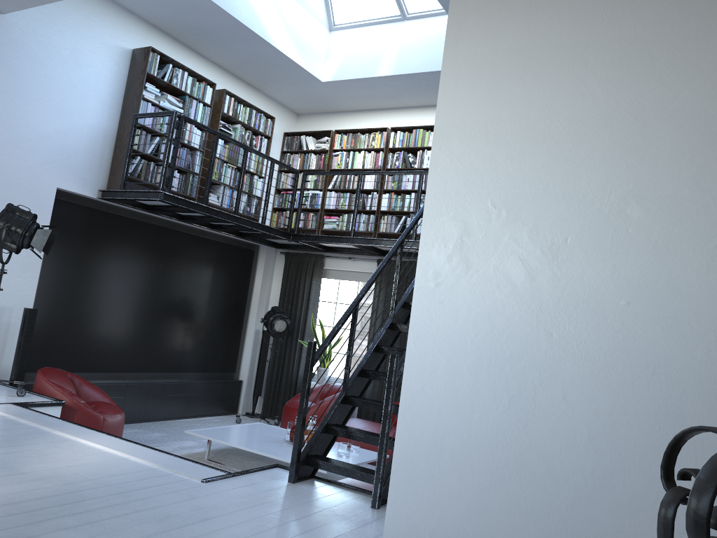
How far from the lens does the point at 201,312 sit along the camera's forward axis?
26.8 feet

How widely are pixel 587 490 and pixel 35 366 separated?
18.4 feet

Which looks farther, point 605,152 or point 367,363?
point 367,363

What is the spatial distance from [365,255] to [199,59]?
3.31 metres

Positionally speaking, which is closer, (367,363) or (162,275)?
(367,363)

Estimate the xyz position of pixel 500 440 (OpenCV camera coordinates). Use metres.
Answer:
(0.61, 0.84, 2.66)

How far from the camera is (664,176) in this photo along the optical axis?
2.52 meters

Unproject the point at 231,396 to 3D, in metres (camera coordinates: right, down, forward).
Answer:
(-1.77, 2.12, 8.65)

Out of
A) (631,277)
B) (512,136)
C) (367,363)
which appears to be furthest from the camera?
(367,363)

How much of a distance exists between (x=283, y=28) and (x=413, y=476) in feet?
19.4

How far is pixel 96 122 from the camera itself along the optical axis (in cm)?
654

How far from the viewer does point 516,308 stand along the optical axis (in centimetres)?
272

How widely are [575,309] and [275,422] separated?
6.43 metres

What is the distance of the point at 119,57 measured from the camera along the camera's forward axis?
6737 mm

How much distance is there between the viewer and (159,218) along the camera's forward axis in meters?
7.48

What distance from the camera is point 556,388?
2.58 meters

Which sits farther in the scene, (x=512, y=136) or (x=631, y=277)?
(x=512, y=136)

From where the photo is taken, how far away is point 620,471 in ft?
7.92

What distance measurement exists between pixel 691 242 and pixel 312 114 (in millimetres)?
7522

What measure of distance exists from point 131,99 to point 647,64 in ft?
18.3

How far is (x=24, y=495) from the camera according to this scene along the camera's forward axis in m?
2.82

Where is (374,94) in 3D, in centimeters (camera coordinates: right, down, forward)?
(22, -199, 829)

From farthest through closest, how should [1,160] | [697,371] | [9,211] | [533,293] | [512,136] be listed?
[1,160] > [9,211] > [512,136] > [533,293] > [697,371]
